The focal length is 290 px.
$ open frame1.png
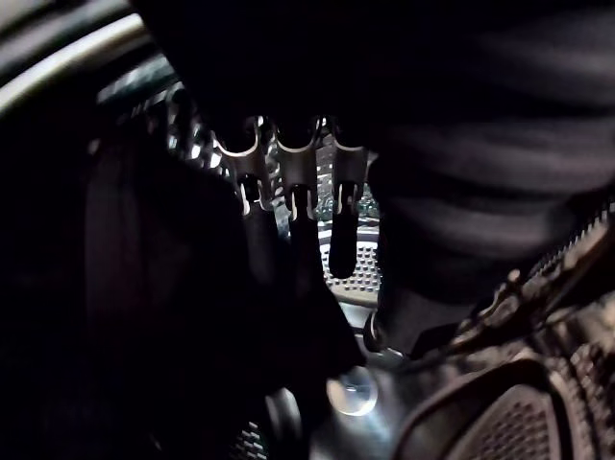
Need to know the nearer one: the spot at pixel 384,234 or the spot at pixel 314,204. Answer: The spot at pixel 384,234
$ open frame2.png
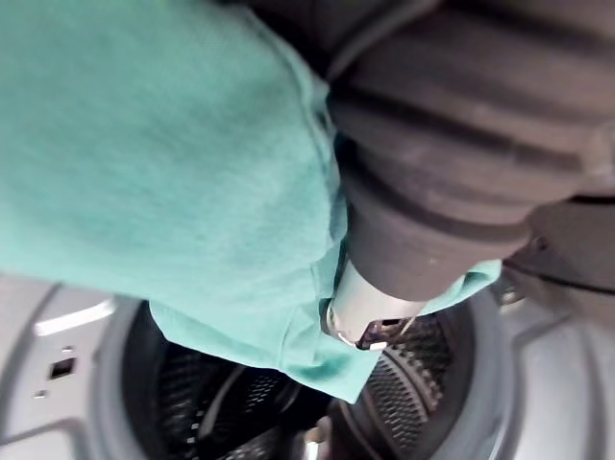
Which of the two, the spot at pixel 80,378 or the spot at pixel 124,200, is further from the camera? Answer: The spot at pixel 80,378
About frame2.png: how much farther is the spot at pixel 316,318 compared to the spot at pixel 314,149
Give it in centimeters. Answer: Around 3.6 centimetres
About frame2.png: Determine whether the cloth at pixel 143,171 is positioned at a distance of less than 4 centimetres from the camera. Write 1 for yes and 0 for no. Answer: 0
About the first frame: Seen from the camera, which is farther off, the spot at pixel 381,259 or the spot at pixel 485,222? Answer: The spot at pixel 381,259
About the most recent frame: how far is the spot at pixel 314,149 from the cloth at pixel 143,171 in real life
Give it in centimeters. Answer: Around 3.7 centimetres
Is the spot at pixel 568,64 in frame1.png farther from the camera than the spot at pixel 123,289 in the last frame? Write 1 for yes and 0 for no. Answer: 0
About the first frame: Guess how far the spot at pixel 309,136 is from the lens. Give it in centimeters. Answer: Around 7.7 centimetres
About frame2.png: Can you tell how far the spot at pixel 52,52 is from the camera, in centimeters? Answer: Around 5.3 centimetres
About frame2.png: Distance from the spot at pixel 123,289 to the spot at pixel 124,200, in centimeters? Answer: Around 2.5 centimetres
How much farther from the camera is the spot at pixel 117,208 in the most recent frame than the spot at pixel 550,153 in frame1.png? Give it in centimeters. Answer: 2.2 centimetres
